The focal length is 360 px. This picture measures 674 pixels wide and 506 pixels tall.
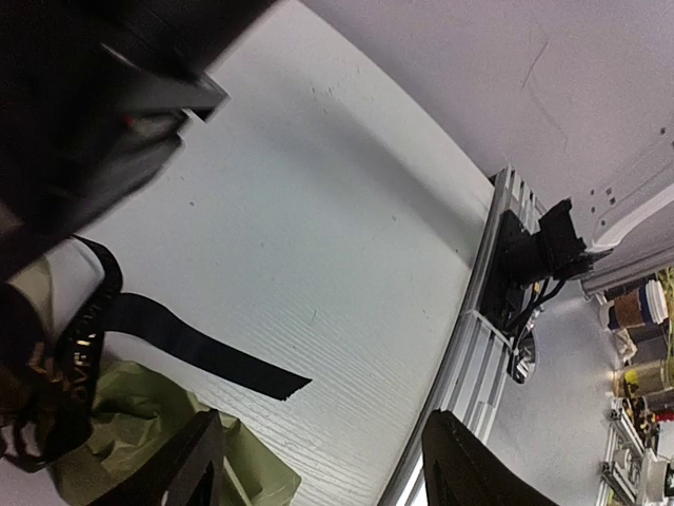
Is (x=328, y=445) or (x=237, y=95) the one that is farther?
(x=237, y=95)

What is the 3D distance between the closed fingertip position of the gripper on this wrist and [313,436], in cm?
19.9

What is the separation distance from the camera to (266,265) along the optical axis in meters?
0.299

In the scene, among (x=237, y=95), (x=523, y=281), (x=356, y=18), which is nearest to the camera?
(x=237, y=95)

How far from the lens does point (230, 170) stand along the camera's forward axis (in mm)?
312

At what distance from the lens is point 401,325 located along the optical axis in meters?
0.348

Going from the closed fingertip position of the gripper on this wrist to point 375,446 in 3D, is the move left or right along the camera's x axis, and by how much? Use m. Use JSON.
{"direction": "right", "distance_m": 0.042}

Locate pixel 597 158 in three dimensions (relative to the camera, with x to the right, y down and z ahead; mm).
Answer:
(429, -140, 448)

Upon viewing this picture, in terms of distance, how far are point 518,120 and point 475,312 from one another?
31.2 cm

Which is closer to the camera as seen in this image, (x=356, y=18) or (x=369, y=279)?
(x=369, y=279)

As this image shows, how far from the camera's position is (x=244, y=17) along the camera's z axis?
64mm

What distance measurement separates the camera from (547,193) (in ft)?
1.768

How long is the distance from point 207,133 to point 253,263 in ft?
0.433

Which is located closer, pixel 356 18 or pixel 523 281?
pixel 523 281

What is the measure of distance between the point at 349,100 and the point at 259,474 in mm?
414

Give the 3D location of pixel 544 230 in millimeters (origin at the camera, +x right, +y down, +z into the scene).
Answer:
(265, -20, 384)

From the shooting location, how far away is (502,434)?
1.152 feet

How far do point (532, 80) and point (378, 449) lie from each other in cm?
51.3

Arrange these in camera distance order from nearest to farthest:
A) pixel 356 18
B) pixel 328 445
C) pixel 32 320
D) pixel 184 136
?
pixel 32 320 < pixel 328 445 < pixel 184 136 < pixel 356 18

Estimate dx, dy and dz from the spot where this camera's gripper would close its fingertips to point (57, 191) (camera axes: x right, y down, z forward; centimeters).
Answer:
(-4.6, -6.1, -4.5)

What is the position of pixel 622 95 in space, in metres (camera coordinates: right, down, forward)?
(0.424, -0.217, 0.362)

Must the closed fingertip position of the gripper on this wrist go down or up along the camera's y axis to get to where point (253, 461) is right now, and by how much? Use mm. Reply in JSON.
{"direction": "down", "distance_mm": 83}

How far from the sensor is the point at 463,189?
0.492 m

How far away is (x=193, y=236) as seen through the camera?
0.274 meters

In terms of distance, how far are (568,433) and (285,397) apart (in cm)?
47.6

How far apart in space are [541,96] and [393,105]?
229 millimetres

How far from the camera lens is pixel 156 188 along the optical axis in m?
0.271
